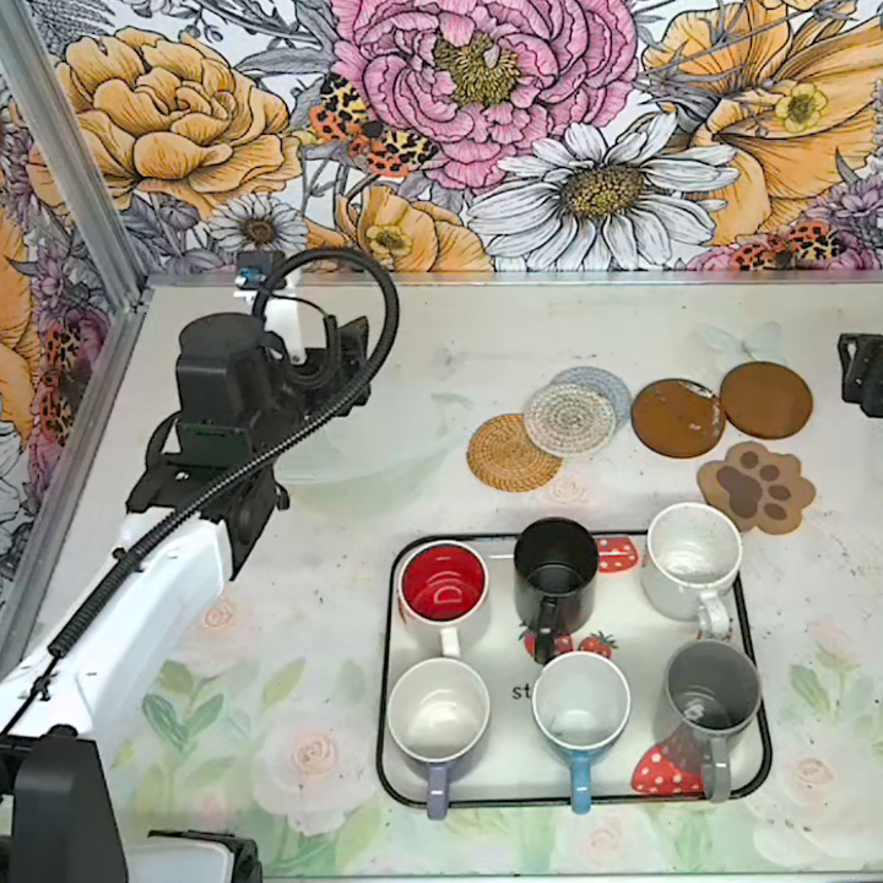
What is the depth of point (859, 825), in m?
0.816
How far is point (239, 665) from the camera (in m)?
0.911
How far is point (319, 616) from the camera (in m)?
0.944
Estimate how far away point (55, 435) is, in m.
1.114
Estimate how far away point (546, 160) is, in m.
1.146
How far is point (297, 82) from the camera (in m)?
1.070
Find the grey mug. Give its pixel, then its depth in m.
(714, 689), 0.849 m
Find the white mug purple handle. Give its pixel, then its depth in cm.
(439, 709), 86.0 cm
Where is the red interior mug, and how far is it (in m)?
(444, 583), 0.932 m
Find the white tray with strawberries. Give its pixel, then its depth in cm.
(469, 707), 85.4 cm
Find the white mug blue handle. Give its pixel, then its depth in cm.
(581, 705), 85.7 cm
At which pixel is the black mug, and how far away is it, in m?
(556, 561), 0.921 m
